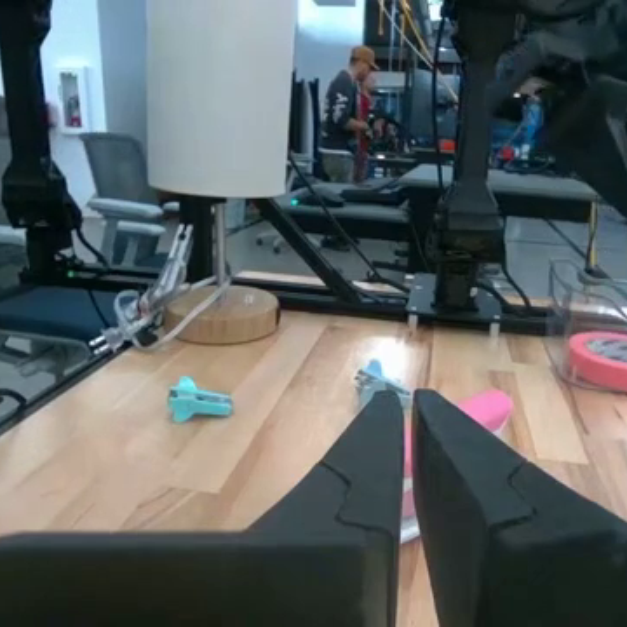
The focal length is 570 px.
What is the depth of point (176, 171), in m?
0.596
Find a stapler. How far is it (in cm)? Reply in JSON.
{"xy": [192, 401], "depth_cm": 48.7}
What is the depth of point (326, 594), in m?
0.036
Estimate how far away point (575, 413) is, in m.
0.541
